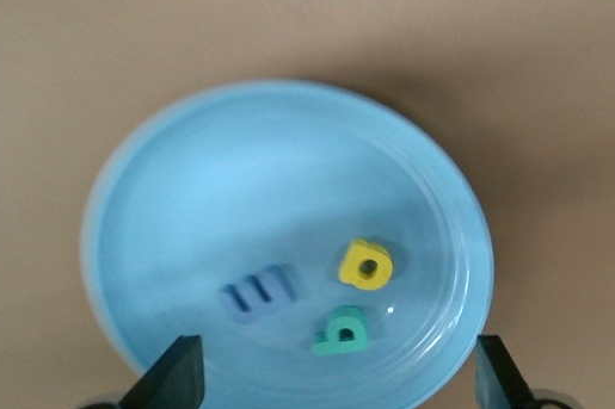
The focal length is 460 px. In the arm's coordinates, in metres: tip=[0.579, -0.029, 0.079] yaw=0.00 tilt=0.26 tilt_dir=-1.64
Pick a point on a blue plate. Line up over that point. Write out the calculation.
Blue plate: pixel (128, 190)
Spot straight below the gripper: (352, 243)
Offset right in the picture ≈ -0.105 m
Offset up in the picture ≈ 0.034 m
Picture right, in the arm's axes = (cos(yaw), sin(yaw)) = (cos(0.00), sin(0.00)) = (1.000, 0.000)
Picture up, in the arm's axes = (-sin(yaw), cos(yaw)) = (0.000, 1.000)
Move = offset right × picture right + offset up × picture up = -0.105 × (1.000, 0.000) + 0.034 × (0.000, 1.000) = (-0.105, 0.034) m
Goal = tip + move = (0.579, -0.029) + (-0.105, 0.034) = (0.474, 0.005) m
Distance to move = √((-0.105)² + 0.034²) = 0.110 m
Lined up before the move (within 0.02 m)? 0.110 ≥ 0.02, so no
